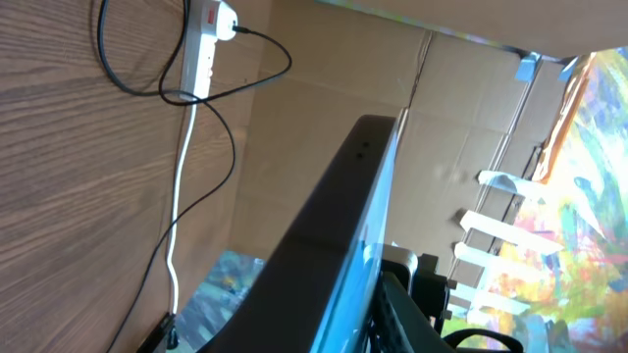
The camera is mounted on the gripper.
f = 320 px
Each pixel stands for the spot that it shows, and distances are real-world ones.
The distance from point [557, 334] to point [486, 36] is 1.047 m.
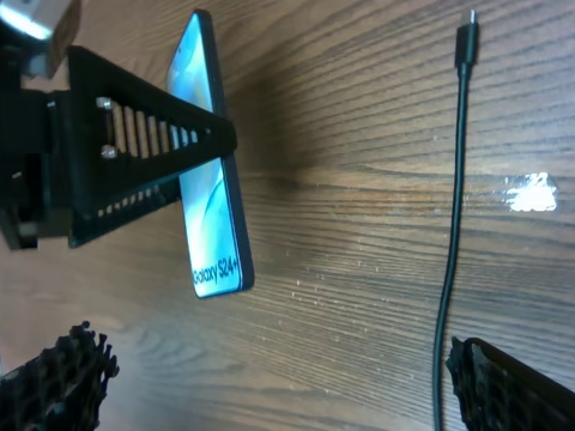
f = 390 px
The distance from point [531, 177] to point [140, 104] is 0.192 m.
